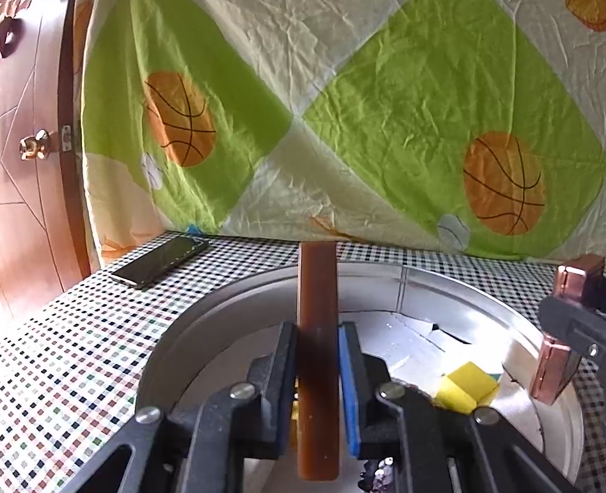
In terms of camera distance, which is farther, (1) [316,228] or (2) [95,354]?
(1) [316,228]

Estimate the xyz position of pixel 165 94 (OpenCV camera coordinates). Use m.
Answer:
(-0.223, -0.244, 0.418)

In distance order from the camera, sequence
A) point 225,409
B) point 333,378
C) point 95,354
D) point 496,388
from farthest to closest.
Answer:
1. point 95,354
2. point 496,388
3. point 333,378
4. point 225,409

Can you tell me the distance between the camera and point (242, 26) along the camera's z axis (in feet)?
1.205

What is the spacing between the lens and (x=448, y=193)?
1.349 ft

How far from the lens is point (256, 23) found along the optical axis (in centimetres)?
36.1

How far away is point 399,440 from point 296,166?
42.8 centimetres

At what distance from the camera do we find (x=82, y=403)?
177mm

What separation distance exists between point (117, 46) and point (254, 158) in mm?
357

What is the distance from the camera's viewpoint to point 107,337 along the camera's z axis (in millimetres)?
261

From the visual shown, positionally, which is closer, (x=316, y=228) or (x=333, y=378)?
(x=333, y=378)

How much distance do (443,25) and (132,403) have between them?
0.549 meters

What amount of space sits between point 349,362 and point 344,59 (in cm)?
40.0

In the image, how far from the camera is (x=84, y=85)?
403mm

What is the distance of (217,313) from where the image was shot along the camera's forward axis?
0.768 feet

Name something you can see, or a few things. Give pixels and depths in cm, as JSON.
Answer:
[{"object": "dark stone", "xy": [380, 480], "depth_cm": 11.7}, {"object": "basketball-print sheet", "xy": [377, 85], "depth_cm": 37.0}, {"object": "round metal tray", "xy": [205, 313], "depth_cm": 22.4}, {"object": "black phone", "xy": [160, 262], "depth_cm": 41.3}, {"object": "brown comb", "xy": [317, 363], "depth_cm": 11.0}, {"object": "yellow block", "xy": [465, 386], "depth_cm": 14.2}]

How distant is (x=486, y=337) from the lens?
0.220 m

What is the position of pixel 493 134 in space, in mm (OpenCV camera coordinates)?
(267, -161, 356)
